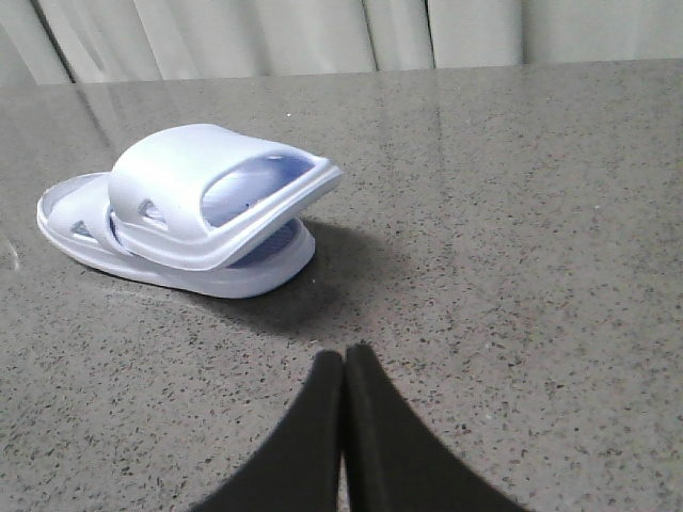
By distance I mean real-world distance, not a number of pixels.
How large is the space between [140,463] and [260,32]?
601 mm

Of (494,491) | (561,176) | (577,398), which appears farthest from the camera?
(561,176)

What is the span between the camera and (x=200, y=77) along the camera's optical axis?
2.549 feet

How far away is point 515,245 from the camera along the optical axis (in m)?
0.318

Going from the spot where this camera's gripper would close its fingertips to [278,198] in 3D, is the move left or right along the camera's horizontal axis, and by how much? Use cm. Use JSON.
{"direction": "left", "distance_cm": 3.3}

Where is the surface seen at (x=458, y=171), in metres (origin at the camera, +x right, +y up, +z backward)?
(0.087, 0.057, -0.404)

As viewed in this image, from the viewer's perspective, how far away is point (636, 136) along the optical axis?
0.390 meters

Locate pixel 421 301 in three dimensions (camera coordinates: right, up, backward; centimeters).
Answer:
(4.3, -3.2, -29.6)

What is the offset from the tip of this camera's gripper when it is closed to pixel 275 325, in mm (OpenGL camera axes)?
(-42, -15, -188)

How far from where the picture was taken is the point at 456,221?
0.351 meters

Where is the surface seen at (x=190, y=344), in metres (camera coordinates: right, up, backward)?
(-0.091, -0.058, -0.309)

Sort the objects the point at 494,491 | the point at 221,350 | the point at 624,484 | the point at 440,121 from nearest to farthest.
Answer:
the point at 494,491
the point at 624,484
the point at 221,350
the point at 440,121

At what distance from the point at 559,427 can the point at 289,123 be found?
42.7 cm

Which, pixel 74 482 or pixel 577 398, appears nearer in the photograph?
pixel 577 398

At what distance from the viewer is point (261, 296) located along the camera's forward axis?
0.331m

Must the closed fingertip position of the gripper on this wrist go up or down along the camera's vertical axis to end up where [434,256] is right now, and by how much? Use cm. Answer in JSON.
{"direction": "up", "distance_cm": 2.5}

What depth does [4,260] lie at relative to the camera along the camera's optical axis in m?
0.444

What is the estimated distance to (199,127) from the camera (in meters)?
0.315

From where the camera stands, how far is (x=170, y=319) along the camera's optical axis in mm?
332

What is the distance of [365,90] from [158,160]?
354 millimetres

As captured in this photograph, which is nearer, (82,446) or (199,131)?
(82,446)

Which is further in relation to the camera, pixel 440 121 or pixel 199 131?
pixel 440 121

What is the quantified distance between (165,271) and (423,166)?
0.213m

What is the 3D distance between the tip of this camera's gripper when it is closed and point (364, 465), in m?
0.046

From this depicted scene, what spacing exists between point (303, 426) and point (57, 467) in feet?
0.768

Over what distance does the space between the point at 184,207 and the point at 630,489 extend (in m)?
0.222

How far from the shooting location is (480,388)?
0.241 metres
